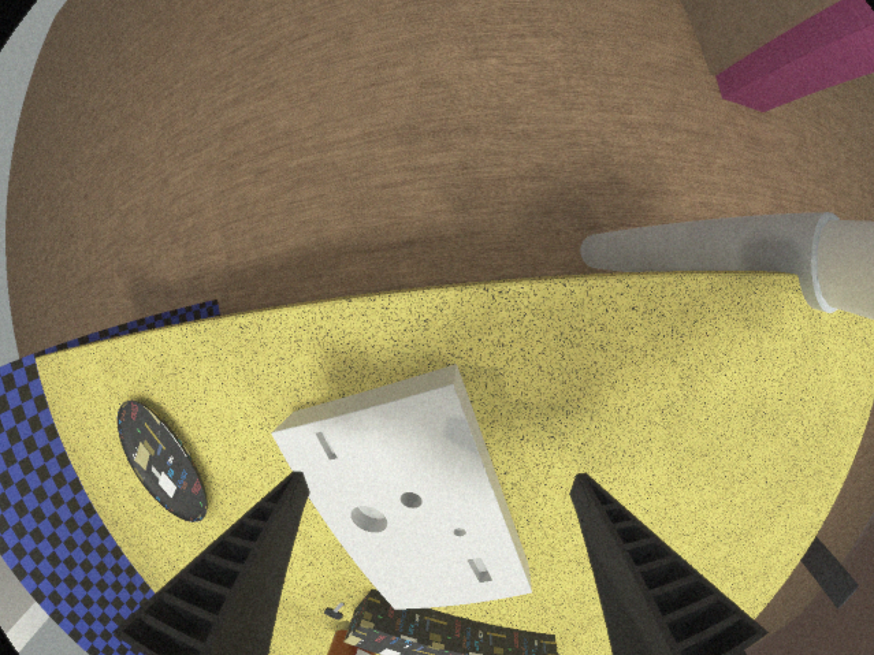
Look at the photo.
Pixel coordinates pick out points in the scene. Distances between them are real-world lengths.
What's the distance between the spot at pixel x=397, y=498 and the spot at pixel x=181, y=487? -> about 286 millimetres
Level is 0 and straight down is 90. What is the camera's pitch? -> about 76 degrees
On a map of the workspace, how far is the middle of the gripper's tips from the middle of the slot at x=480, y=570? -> about 139 millimetres
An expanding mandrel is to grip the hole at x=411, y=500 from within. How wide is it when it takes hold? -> about 15 millimetres
